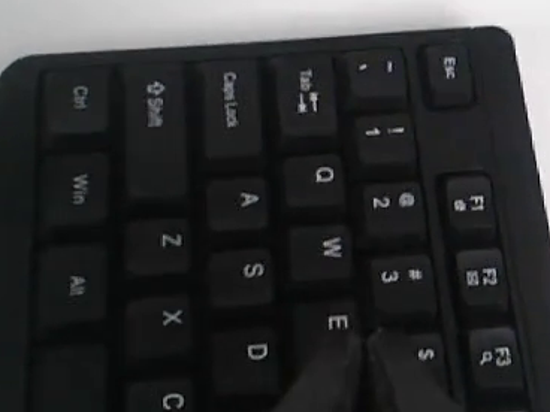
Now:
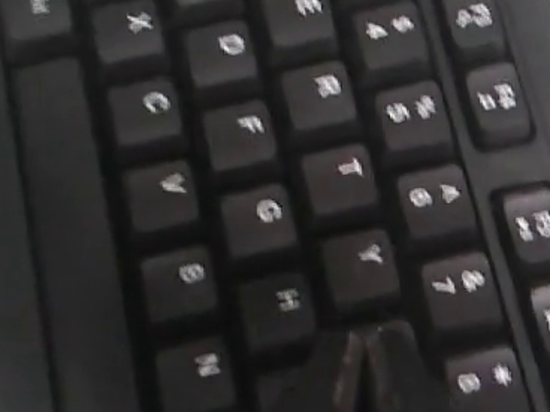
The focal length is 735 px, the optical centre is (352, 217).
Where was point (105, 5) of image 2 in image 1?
[136, 289]
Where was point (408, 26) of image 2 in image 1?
[427, 352]
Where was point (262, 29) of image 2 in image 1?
[285, 334]
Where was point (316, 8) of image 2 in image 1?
[340, 320]
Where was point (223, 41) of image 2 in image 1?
[245, 343]
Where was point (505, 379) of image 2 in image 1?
out of view
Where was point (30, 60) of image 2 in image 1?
[52, 335]
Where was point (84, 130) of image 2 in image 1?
out of view
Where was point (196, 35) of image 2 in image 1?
[220, 333]
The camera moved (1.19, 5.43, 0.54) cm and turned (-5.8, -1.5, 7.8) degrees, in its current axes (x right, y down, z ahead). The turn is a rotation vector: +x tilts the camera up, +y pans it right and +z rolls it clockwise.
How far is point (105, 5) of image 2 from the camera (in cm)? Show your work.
Match in image 1: (136, 289)
Lens distortion: small
With the camera's turn undone = (136, 289) rotated by (5.8, 1.5, -7.8) degrees = (165, 241)
Shift in y = 241 - 5 = 236 px
Pixels from centre = 241 - 217 = 24 px
Depth = (focal length · move down - pixels from centre · move ahead) / shift = (735 · 5.43 - 24 · 0.54) / 236 = (3991.05 - 12.96) / 236 = 3978.09 / 236 = 16.9 cm
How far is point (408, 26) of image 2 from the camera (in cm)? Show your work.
Match in image 1: (427, 352)
Lens distortion: small
With the camera's turn undone = (427, 352) rotated by (5.8, 1.5, -7.8) degrees = (458, 264)
Shift in y = 264 - 26 = 238 px
Pixels from centre = 264 - 217 = 47 px
Depth = (focal length · move down - pixels from centre · move ahead) / shift = (735 · 5.43 - 47 · 0.54) / 238 = (3991.05 - 25.38) / 238 = 3965.67 / 238 = 16.7 cm
